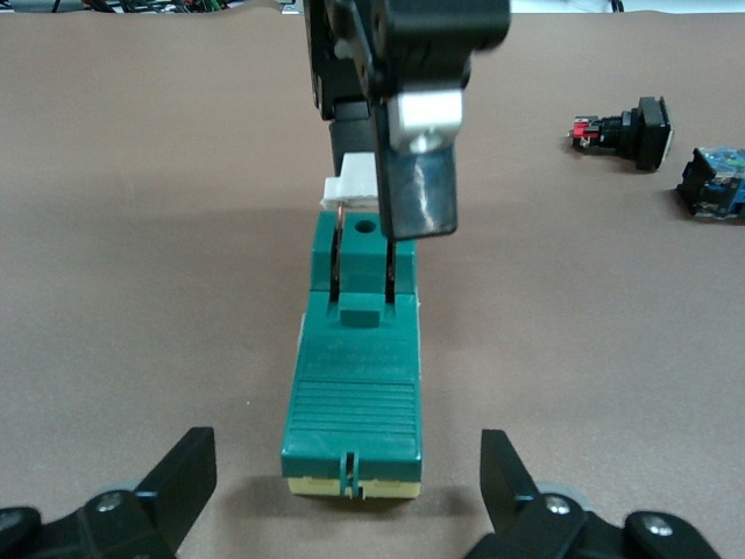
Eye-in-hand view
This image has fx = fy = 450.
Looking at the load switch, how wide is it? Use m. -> 0.042 meters
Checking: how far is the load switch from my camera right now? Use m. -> 0.150 meters
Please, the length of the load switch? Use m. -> 0.110 meters
